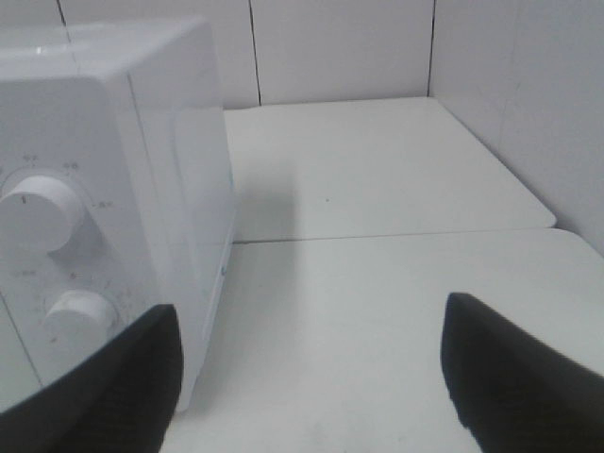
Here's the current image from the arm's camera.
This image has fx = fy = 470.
**Question:** To get the dial knob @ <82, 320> more centred, should the arm rotate the camera a bit right?
A: no
B: yes
**Answer:** A: no

**Question:** Which side of the image, left or right, is farther from the round button @ <42, 212>?
A: right
B: left
**Answer:** A: right

**Question:** Do you disagree or agree: the gripper isn't to the left of the dial knob in the wrist camera image.
A: agree
B: disagree
**Answer:** A: agree

**Question:** Which of the round button @ <42, 212> or the dial knob would a wiper moving downward from the image's top border reach sooner?
A: the dial knob
B: the round button
**Answer:** B: the round button

